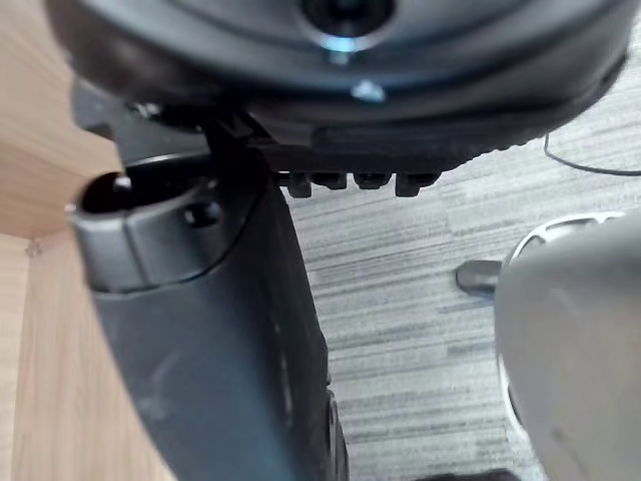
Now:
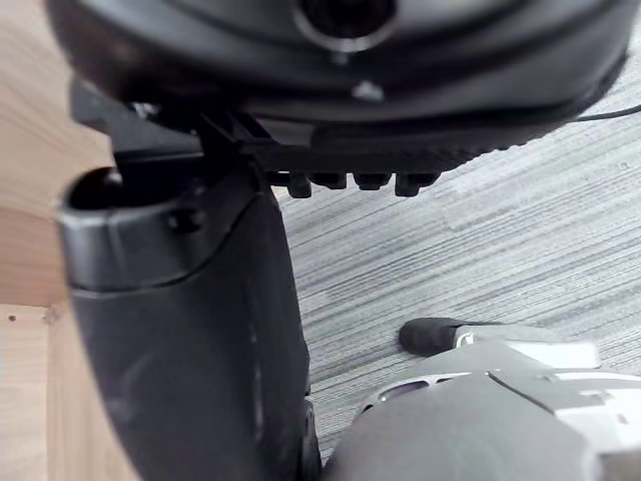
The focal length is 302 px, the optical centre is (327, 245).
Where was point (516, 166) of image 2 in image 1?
[530, 179]
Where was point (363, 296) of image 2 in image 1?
[351, 283]
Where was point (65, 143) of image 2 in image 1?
[60, 76]
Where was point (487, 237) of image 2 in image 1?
[486, 247]
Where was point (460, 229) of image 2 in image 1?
[461, 234]
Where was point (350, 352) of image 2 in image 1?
[328, 335]
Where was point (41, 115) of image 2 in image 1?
[37, 42]
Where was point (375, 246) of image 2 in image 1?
[372, 235]
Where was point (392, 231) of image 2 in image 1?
[392, 224]
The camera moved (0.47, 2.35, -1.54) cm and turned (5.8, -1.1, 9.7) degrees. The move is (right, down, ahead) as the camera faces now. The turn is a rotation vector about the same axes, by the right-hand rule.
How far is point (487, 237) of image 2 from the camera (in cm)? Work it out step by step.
Same point in image 1: (486, 247)
Lens distortion: small
Corrected for the turn = (486, 247) rotated by (-5.8, 1.1, -9.7) degrees = (494, 250)
Disparity in y = 250 − 237 = 13 px
Pixels from centre = 250 − 245 = 5 px
Depth = (focal length × move down − pixels from centre × move ahead) ÷ disparity = (302 × 2.35 − 5 × (-1.54)) ÷ 13 = (709.7 − (-7.7)) ÷ 13 = 717.4 ÷ 13 = 55.2 cm
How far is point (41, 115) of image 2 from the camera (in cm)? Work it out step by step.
Same point in image 1: (37, 42)
Lens distortion: too large to triangulate
Depth by eye ≈ 34.2 cm
